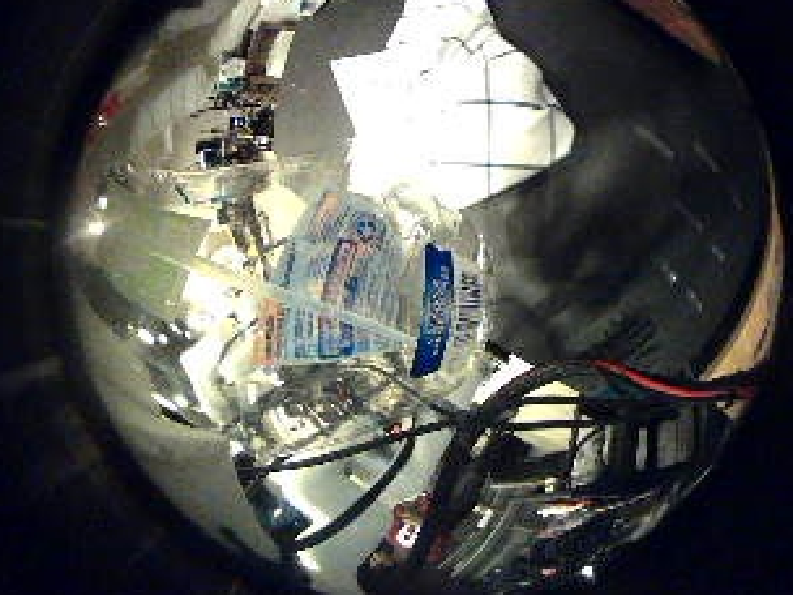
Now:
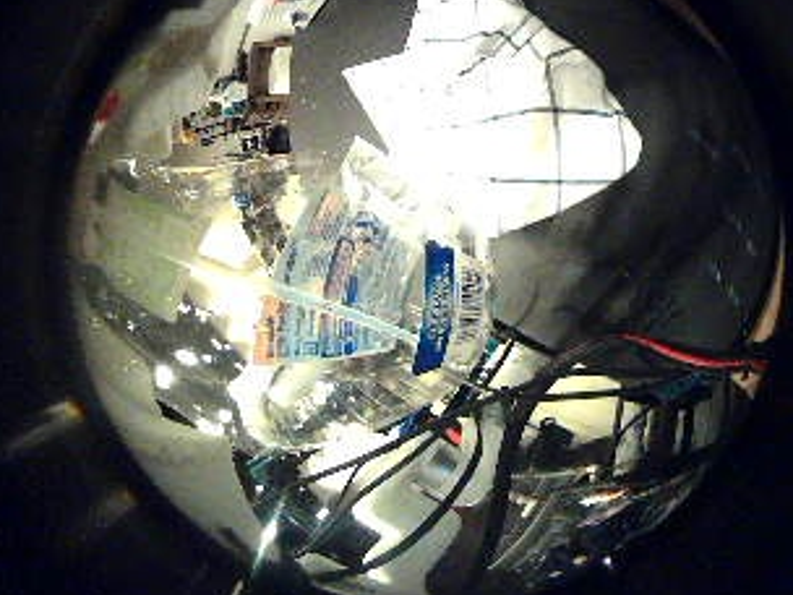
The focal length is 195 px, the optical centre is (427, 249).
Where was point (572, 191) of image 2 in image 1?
[509, 176]
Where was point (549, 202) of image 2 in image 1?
[487, 186]
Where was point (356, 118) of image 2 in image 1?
[334, 106]
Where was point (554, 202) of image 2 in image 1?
[492, 186]
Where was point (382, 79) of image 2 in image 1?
[362, 73]
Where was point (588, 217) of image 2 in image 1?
[529, 207]
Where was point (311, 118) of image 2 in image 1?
[296, 103]
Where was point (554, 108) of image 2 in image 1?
[496, 101]
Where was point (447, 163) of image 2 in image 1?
[404, 149]
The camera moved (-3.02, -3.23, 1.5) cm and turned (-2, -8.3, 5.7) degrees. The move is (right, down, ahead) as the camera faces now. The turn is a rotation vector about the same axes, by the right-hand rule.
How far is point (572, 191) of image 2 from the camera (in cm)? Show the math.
Same point in image 1: (509, 176)
Lens distortion: too large to triangulate
Depth by eye: about 13.5 cm
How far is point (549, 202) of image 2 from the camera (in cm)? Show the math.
Same point in image 1: (487, 186)
Lens distortion: too large to triangulate
Depth by eye: about 15.1 cm
